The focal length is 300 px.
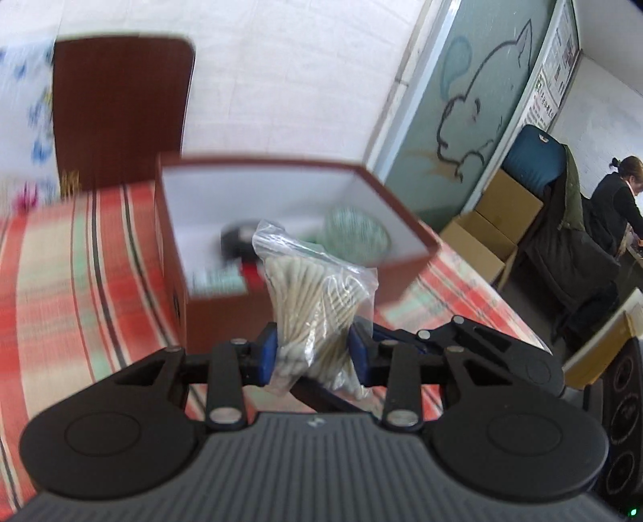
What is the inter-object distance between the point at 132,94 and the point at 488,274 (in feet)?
4.175

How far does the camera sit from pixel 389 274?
0.963 feet

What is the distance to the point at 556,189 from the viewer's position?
1.058 meters

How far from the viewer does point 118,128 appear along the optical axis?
33.2 cm

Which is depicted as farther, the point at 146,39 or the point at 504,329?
the point at 504,329

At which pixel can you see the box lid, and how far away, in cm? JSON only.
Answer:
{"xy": [121, 113], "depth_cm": 31.9}

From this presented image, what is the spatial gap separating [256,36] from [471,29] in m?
0.659

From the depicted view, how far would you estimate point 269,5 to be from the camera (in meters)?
0.347

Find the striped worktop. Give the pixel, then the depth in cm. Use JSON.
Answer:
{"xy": [80, 261], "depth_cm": 27.0}

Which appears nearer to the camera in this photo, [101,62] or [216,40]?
[101,62]

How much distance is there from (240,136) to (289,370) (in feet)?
1.583

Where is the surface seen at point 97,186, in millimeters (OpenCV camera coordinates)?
(-330, -112, 361)

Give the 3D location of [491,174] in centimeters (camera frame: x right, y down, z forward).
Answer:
(92.8, -44.4, 132.2)

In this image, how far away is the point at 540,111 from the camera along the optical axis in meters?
1.213

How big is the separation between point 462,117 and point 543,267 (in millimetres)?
941

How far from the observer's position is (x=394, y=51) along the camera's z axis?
0.553m

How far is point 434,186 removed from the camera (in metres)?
1.070

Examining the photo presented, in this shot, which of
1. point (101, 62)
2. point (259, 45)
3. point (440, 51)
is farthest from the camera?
point (440, 51)

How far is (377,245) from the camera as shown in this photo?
1.299ft

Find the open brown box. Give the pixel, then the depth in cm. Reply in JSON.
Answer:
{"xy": [281, 165], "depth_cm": 35.9}
